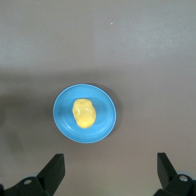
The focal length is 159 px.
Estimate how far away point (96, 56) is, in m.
0.470
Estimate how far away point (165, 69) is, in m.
0.478
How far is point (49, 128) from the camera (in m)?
0.534
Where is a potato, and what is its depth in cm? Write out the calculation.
Pixel: (84, 112)
Endpoints: (78, 99), (90, 126)
Apparent size = sqrt((90 - 78)**2 + (126 - 99)**2) = 30 px
Real size ~ 9.1 cm
Depth = focal length * real size / apparent size = 159 * 9.1 / 30 = 48.2 cm
